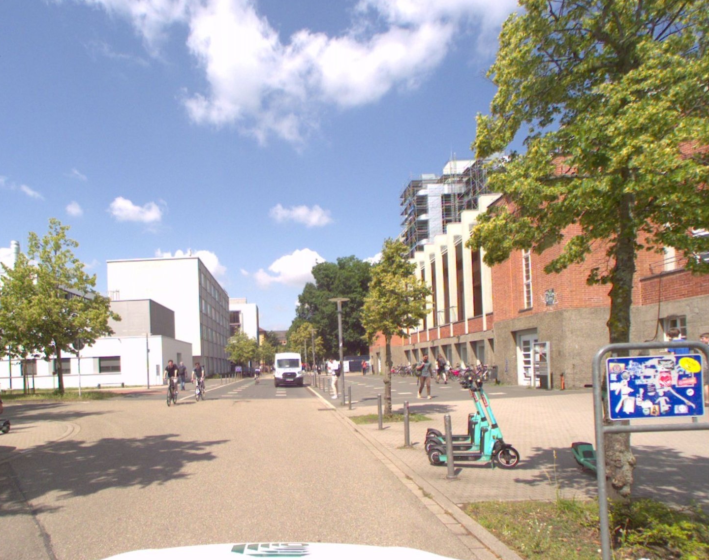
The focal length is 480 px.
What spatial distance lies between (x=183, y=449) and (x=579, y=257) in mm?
6587

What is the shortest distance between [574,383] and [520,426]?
34.7 ft

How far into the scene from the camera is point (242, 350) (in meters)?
60.5

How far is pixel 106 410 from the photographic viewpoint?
1535 centimetres

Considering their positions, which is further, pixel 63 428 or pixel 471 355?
pixel 471 355

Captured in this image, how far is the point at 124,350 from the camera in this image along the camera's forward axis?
39.8 meters

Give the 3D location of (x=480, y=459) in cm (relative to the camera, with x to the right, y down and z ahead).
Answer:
(179, 259, 706)

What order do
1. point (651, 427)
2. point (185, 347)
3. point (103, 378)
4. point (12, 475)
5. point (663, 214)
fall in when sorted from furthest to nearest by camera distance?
point (185, 347) > point (103, 378) > point (651, 427) > point (12, 475) > point (663, 214)

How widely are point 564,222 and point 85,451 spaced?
792 cm

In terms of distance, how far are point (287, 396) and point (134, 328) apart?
26.9 m

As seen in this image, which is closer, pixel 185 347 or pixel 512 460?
pixel 512 460

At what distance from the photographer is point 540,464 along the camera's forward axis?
265 inches

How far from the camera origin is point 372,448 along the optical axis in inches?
323

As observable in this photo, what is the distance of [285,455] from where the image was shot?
7.55 metres

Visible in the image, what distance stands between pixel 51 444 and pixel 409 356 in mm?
45394

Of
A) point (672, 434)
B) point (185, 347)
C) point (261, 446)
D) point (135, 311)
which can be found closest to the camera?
point (261, 446)

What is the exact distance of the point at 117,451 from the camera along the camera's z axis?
7.49 metres

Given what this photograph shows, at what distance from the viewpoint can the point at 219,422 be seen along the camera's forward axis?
1165 cm

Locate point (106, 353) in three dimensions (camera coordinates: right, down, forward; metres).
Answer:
(-22.41, 6.26, 39.48)

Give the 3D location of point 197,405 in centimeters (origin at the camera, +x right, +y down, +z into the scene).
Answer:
(-598, 462, 1690)

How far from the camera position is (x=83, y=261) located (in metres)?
21.5

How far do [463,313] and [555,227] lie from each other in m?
38.3

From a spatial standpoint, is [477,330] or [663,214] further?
[477,330]
